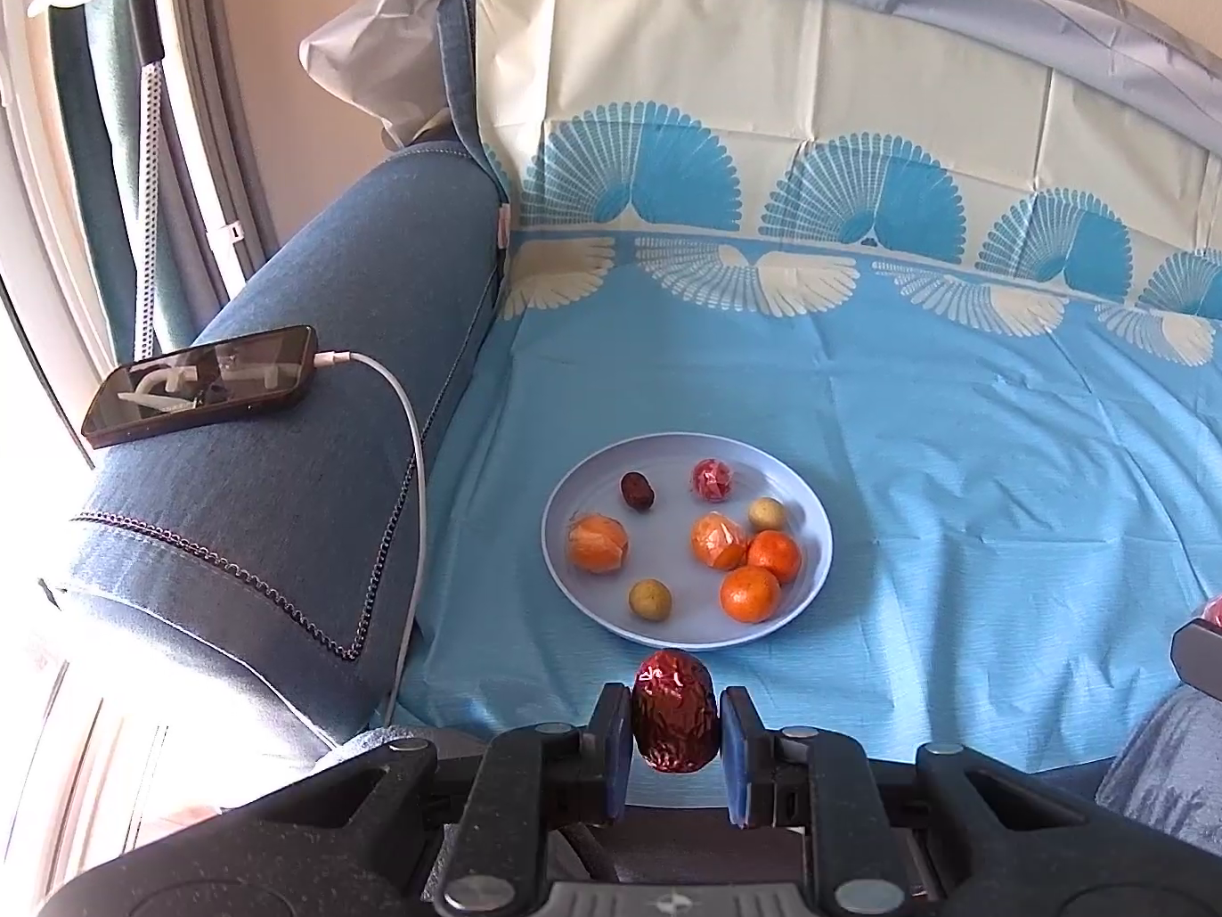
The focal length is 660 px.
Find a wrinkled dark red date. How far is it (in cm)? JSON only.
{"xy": [671, 710], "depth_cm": 14.2}
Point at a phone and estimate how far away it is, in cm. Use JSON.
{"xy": [255, 372], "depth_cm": 32.8}
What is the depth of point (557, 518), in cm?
45.9
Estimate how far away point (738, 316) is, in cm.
68.7
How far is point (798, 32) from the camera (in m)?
0.598
